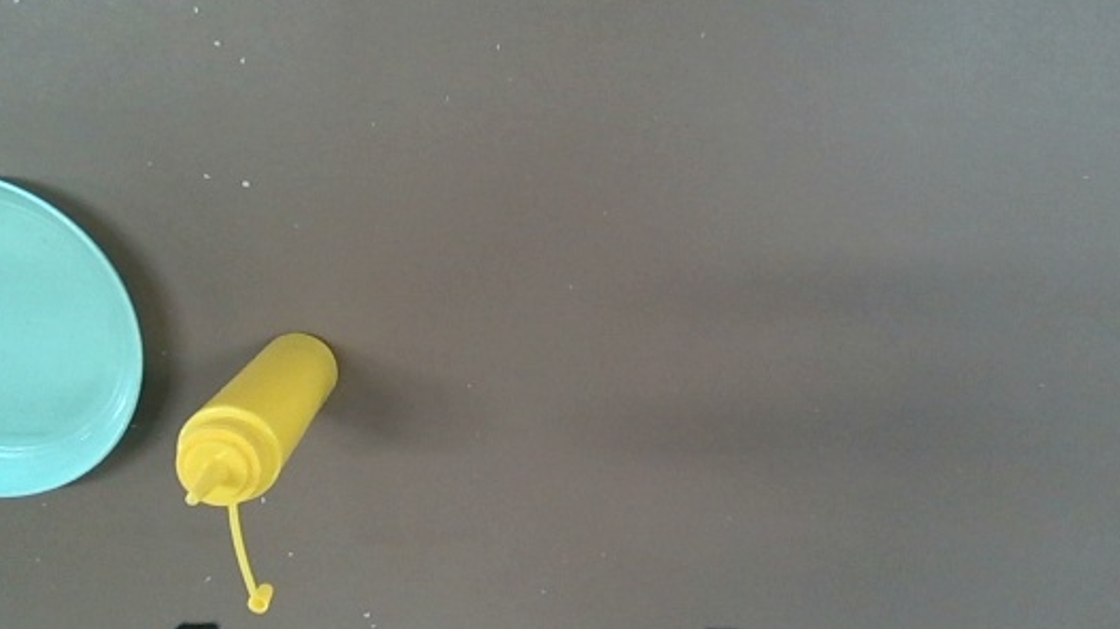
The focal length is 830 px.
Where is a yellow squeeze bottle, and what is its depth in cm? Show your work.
Position in the image: (247, 430)
Opposite edges: (177, 442), (278, 473)
Apparent size = sqrt((278 - 177)^2 + (473 - 442)^2) = 106 px
Real size: about 4.6 cm
Depth = focal length * real size / apparent size = 830 * 4.6 / 106 = 36.0 cm
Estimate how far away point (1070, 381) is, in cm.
51.5
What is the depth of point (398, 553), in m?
0.544
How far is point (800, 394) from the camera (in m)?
0.514
